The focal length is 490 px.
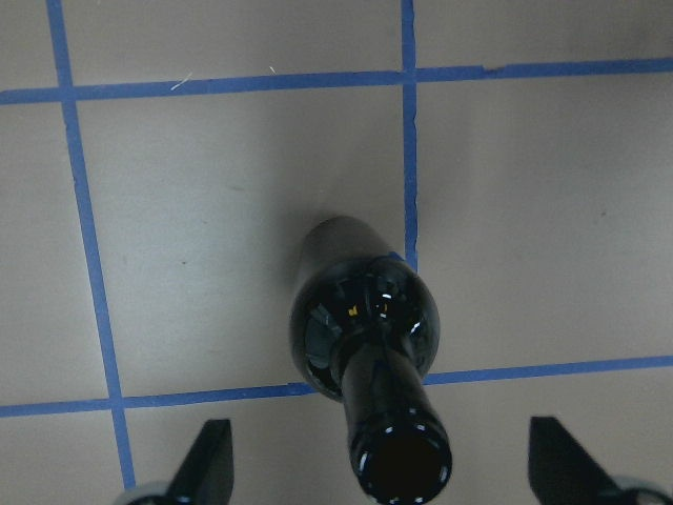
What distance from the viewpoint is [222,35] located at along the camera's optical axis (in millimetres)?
336

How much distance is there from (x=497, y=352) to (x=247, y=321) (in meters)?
0.21

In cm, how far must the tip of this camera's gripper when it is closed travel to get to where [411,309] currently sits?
6.6

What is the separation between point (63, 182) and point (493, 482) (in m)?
0.43

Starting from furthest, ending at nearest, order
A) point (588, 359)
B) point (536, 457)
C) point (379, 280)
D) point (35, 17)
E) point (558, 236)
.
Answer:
point (588, 359), point (558, 236), point (35, 17), point (379, 280), point (536, 457)

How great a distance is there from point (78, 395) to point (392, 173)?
12.00 inches

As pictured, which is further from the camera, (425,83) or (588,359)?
(588,359)

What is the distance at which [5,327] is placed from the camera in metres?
0.37

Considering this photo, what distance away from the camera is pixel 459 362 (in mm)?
401

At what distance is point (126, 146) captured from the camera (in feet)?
1.14

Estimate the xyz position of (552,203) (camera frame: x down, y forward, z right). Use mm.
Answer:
(-37, 375, 163)

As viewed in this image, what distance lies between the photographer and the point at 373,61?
13.58 inches

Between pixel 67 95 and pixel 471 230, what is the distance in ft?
1.01

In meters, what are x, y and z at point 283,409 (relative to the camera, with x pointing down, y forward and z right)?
(0.131, 0.402, -0.048)

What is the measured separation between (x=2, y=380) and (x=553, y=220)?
1.481 ft

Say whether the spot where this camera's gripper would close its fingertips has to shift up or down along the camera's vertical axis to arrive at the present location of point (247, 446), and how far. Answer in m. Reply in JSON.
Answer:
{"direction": "down", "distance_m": 0.105}

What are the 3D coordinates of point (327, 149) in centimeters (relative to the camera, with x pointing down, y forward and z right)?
(-7.5, 35.7, -1.0)

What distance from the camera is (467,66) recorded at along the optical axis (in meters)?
0.35

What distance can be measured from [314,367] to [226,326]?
18.2cm

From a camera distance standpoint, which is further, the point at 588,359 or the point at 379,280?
the point at 588,359

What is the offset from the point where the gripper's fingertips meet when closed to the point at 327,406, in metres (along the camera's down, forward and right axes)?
(0.070, 0.243, -0.023)

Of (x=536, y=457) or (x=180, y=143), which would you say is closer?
(x=536, y=457)

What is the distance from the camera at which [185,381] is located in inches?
15.41

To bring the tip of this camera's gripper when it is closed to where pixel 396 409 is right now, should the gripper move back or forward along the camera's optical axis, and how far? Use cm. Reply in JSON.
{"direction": "back", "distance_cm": 2.1}

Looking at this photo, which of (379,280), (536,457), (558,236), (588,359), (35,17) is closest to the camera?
(536,457)

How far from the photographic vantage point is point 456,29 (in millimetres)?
343

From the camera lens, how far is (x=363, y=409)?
0.483 feet
